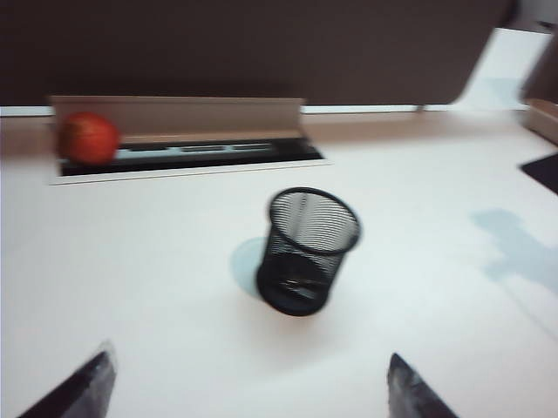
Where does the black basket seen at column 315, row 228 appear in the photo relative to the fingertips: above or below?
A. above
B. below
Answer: A
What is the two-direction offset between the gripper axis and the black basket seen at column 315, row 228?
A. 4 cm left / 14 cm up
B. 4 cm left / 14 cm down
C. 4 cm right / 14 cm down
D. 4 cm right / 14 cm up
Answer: C
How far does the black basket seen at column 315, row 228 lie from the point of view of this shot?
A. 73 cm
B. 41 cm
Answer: B
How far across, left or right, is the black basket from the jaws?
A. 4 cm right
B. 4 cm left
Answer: A
